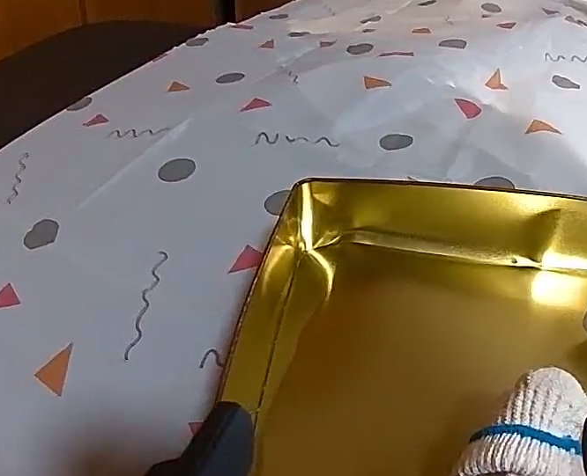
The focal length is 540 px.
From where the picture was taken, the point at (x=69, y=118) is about 52.6 cm away.
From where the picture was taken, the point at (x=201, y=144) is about 45.1 cm away.
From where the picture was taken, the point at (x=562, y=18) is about 57.3 cm away.
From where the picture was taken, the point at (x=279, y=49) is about 61.5 cm away.
